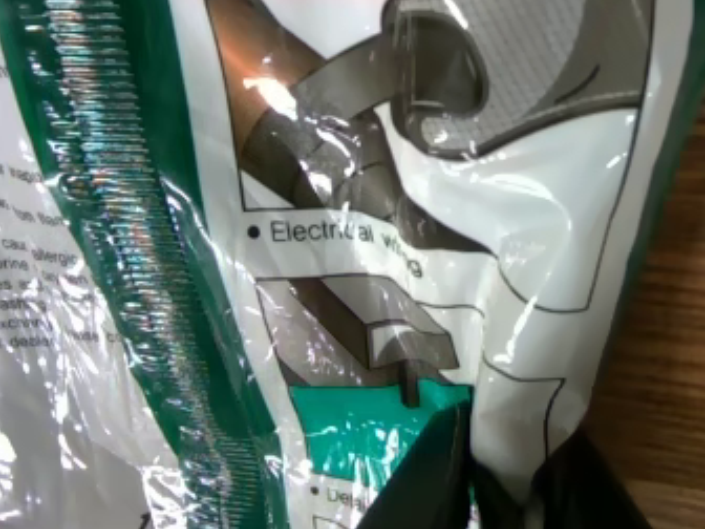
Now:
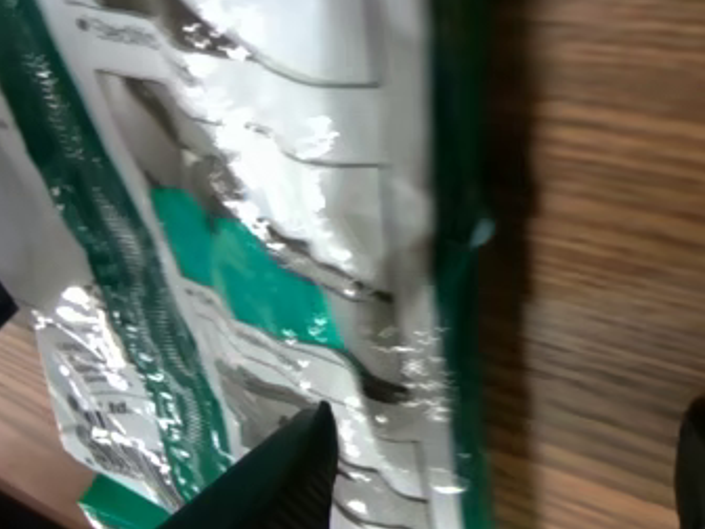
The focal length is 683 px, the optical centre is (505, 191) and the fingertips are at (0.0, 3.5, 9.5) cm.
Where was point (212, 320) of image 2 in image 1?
[333, 519]
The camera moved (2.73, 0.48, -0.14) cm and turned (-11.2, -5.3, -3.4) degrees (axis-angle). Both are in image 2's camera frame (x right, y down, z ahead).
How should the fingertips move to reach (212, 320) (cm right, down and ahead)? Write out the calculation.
Same point in image 1: (333, 519)
Lens distortion: small
Without the rotation = (333, 519) rotated by (11.2, 5.3, 3.4) degrees = (395, 355)
Disparity in x = 395 − 212 = 183 px
Pixels from centre = 395 − 505 = -110 px
Depth = (focal length × move right − pixels from centre × move ahead) ÷ disparity = (683 × 2.73 − (-110) × (-0.14)) ÷ 183 = (1864.59 − 15.4) ÷ 183 = 1849.19 ÷ 183 = 10.1 cm
Right of the camera = (x − centre x) × depth ÷ focal length = (212 − 505) × 10.1 ÷ 683 = -4.3 cm
Down from the camera = (y − centre y) × depth ÷ focal length = (320 − 191) × 10.1 ÷ 683 = 1.9 cm
From the fingertips = (right, down, depth) − fingertips = (-4.3, 1.9, 10.1) − (0.0, 3.5, 9.5) = (-4.3, -1.6, 0.6) cm
Between the fingers? maybe
